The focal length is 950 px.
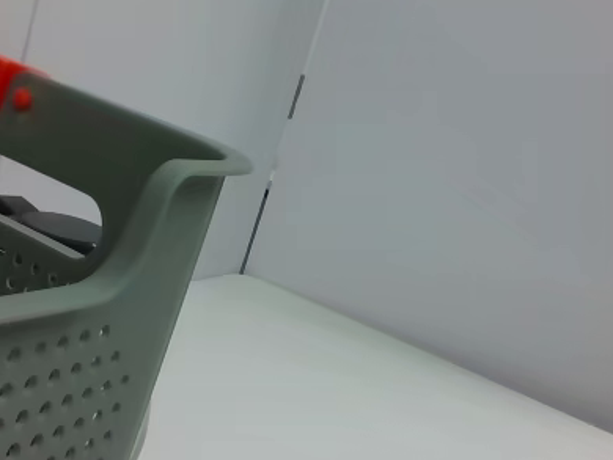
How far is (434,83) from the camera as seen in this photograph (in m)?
0.90

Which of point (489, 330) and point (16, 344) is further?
point (489, 330)

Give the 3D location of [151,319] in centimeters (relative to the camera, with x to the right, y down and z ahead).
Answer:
(-4.9, 2.8, 29.9)

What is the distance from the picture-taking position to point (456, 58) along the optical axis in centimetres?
88.8

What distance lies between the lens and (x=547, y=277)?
884 millimetres

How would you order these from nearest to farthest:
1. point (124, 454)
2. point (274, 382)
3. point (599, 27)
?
point (124, 454) < point (274, 382) < point (599, 27)

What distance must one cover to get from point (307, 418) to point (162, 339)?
1.123 feet

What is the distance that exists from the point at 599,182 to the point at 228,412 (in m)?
0.43

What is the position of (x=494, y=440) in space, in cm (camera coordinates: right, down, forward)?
(13.8, 15.7, 72.4)

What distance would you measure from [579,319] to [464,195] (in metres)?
0.15

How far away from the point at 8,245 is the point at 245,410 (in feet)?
0.88

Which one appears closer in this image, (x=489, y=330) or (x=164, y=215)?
(x=164, y=215)

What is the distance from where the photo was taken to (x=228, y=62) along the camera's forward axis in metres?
0.80

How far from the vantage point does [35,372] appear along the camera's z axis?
0.25 m

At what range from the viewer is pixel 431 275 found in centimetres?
91.3

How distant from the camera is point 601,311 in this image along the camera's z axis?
34.47 inches

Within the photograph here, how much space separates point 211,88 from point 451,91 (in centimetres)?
23.6

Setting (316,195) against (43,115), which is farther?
(316,195)

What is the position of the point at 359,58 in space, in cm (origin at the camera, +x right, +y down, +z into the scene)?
(4.9, -16.1, 91.6)

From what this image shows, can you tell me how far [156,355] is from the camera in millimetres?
314

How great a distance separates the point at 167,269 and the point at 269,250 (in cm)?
66.8

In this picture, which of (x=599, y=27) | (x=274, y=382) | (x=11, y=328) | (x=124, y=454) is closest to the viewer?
(x=11, y=328)

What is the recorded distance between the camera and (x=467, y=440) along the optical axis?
0.70 meters
